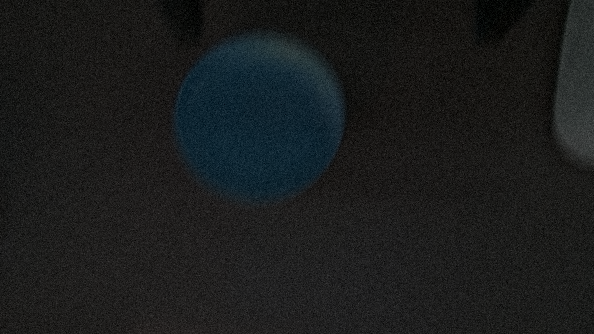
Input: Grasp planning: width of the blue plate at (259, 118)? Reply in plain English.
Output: The blue plate at (259, 118) has a width of 19.9 centimetres.
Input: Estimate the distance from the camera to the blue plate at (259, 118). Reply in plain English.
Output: The estimated depth of the blue plate at (259, 118) from the camera is 55.8 centimetres.
